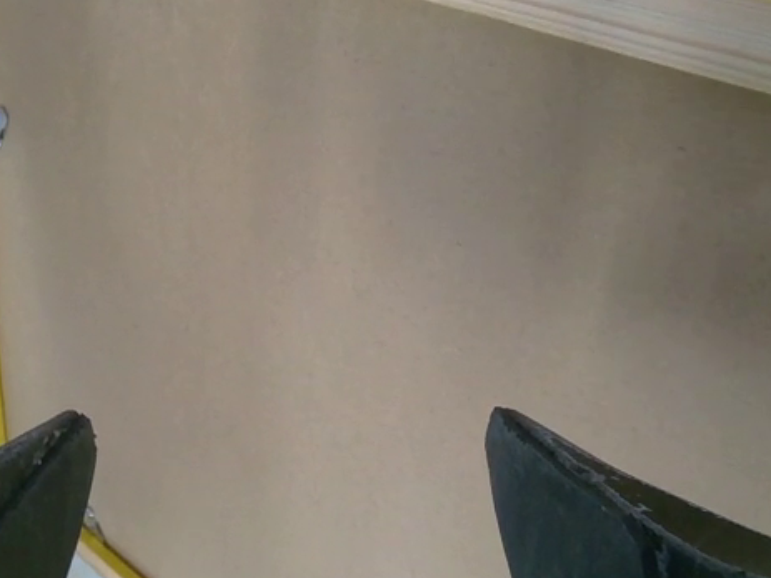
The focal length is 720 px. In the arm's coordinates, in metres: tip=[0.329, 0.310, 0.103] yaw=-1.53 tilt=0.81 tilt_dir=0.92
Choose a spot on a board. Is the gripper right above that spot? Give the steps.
Board: at (402, 254)
Spot straight below the gripper: (467, 314)
Offset right in the image ≈ -0.021 m
Offset up in the image ≈ 0.015 m
Image right, in the arm's axes = (cos(yaw), sin(yaw)) = (cos(-1.53), sin(-1.53)) = (0.041, -0.999)
Image up, in the arm's axes = (-sin(yaw), cos(yaw)) = (0.999, 0.041)
Move = offset right × image right + offset up × image up = -0.021 × (0.041, -0.999) + 0.015 × (0.999, 0.041) = (0.014, 0.022) m
Goal = tip + move = (0.329, 0.310) + (0.014, 0.022) = (0.343, 0.332) m
Length of the move = √(0.014² + 0.022²) = 0.026 m
Lined up (within 0.02 m)? 0.026 ≥ 0.02, so no
